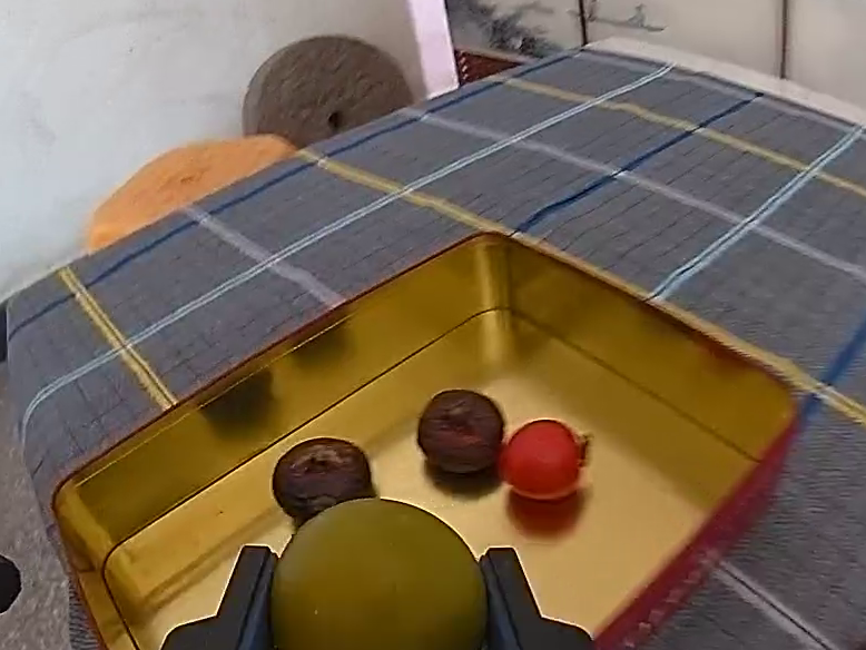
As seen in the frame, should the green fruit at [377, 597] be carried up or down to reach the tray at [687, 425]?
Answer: up
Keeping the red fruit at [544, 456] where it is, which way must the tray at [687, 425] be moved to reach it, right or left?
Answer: left
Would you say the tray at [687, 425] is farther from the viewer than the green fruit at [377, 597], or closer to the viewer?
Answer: farther
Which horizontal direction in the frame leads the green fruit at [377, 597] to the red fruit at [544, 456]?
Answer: right
